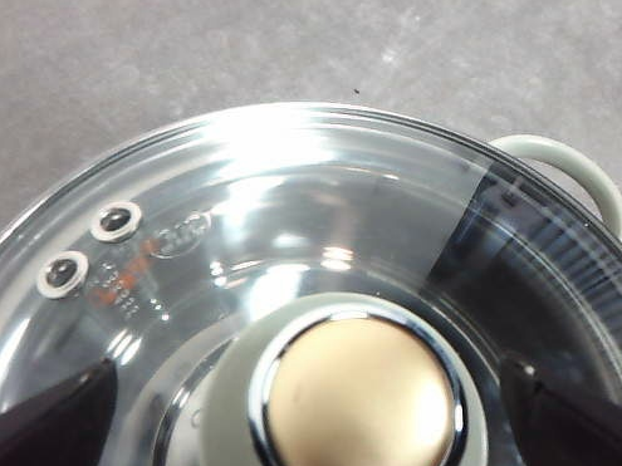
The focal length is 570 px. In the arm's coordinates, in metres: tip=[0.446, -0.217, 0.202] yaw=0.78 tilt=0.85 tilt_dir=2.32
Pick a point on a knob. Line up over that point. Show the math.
Knob: at (360, 412)
Going straight down, the gripper lands at: (309, 374)
Error right in the image: about 0.010 m
Error up in the image: about -0.011 m
Image right, in the arm's axes = (cos(yaw), sin(yaw)) = (cos(0.78), sin(0.78)) = (0.711, 0.703)
Image up, in the arm's axes = (-sin(yaw), cos(yaw)) = (-0.703, 0.711)
Move = error right * image right + error up * image up = 0.010 * (0.711, 0.703) + (-0.011) * (-0.703, 0.711) = (0.015, -0.001) m
New position = tip + move = (0.446, -0.217) + (0.015, -0.001) = (0.461, -0.218) m
Distance to move = sqrt(0.015^2 + (-0.001)^2) = 0.015 m
Lined up to begin with (within 0.02 m)? 0.015 < 0.02, so yes
